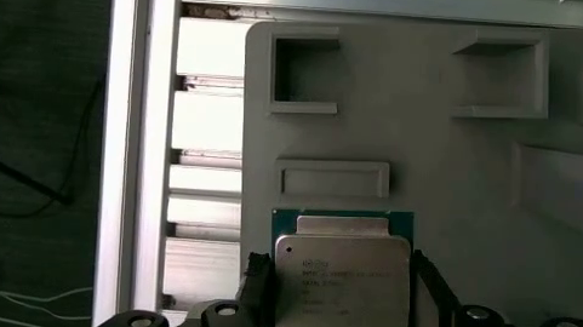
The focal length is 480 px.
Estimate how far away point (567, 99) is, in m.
0.248
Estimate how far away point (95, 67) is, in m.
1.098
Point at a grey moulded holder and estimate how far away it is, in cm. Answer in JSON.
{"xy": [504, 61], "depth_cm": 24.3}
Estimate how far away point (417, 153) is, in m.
0.249
